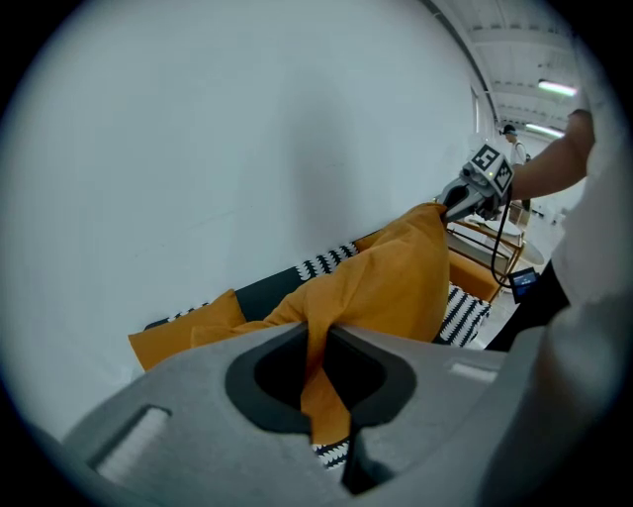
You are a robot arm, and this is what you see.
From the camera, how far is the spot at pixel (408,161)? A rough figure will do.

About 28 inches

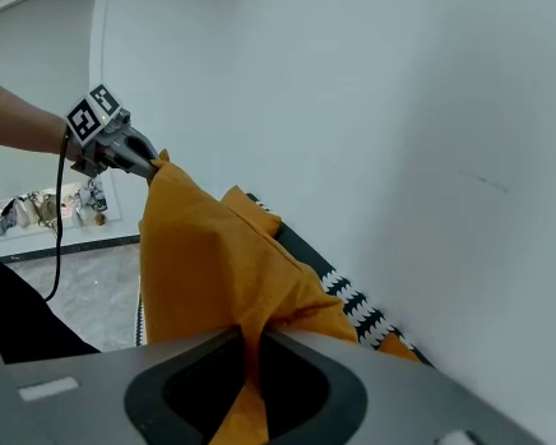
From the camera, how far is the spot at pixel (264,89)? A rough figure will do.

About 32 inches

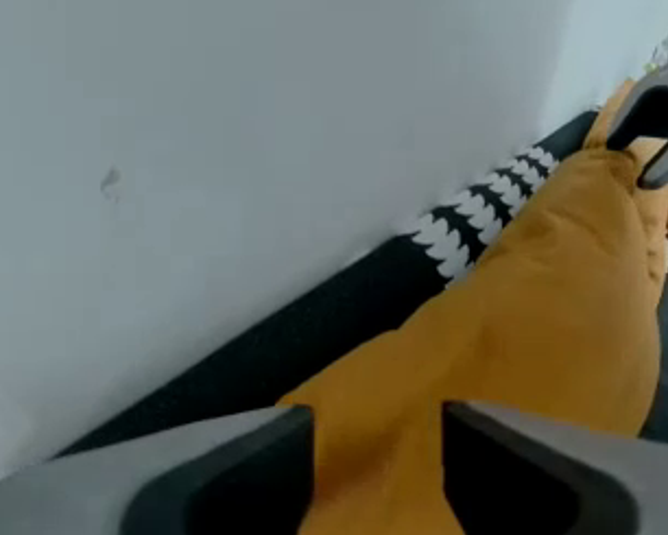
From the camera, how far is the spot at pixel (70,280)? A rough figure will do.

About 5 inches

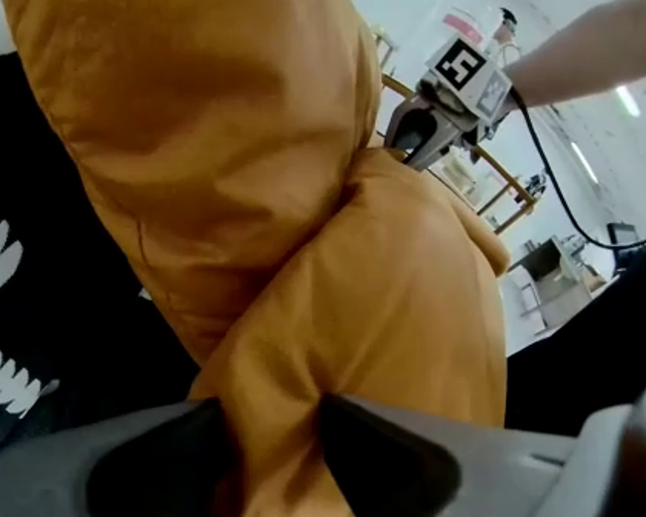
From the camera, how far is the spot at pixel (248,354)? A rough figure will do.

About 3 inches

